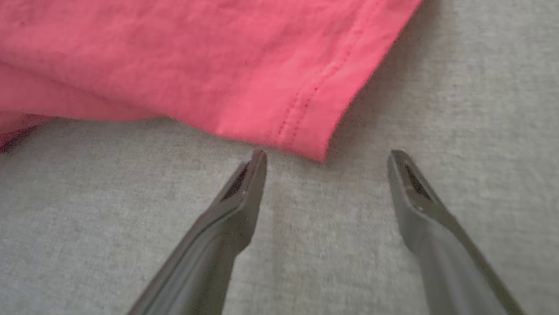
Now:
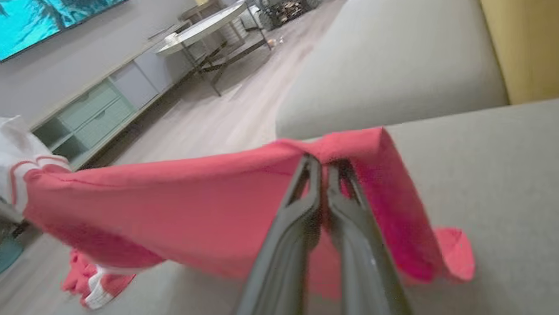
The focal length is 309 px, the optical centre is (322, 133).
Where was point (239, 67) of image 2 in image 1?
out of view
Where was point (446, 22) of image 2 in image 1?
out of view
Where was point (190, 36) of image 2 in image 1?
out of view
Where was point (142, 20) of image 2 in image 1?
out of view
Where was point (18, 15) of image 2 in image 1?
out of view
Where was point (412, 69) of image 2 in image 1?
out of view
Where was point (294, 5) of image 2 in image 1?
out of view
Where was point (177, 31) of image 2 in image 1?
out of view
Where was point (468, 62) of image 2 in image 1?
out of view
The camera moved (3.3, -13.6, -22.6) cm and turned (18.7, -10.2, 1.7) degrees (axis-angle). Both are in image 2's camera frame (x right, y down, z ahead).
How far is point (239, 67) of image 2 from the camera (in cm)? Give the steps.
Same point in image 1: out of view, so can't triangulate
Estimated depth ~ 271.3 cm
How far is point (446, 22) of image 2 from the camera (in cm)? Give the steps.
Same point in image 1: out of view, so can't triangulate
Estimated depth ~ 82.7 cm
